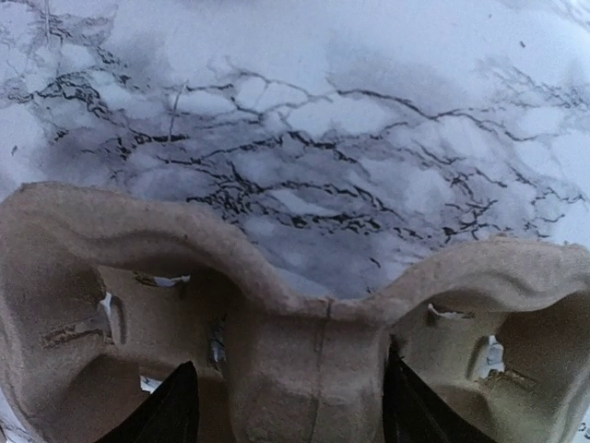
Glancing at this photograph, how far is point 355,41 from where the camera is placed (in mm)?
100

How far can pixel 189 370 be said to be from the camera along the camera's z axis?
0.09 metres

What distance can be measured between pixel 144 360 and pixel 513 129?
16.9cm

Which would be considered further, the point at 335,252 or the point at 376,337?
the point at 335,252

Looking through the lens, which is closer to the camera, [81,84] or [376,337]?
[376,337]

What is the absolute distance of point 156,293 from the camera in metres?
0.10

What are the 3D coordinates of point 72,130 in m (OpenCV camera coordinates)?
(-0.087, -0.036, 0.105)

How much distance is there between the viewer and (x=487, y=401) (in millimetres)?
100

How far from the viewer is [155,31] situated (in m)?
0.10

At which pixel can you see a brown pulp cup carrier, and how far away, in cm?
(304, 341), 7.3 cm

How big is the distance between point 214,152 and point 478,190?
0.315ft

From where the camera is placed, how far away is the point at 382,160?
0.10 m

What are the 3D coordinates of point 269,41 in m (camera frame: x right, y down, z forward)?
(-0.006, -0.062, 0.101)

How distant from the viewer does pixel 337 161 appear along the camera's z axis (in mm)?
104

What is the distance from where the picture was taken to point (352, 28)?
99mm

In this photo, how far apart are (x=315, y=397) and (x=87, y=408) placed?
0.302 ft

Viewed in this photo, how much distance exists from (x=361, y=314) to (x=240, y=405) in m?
0.04
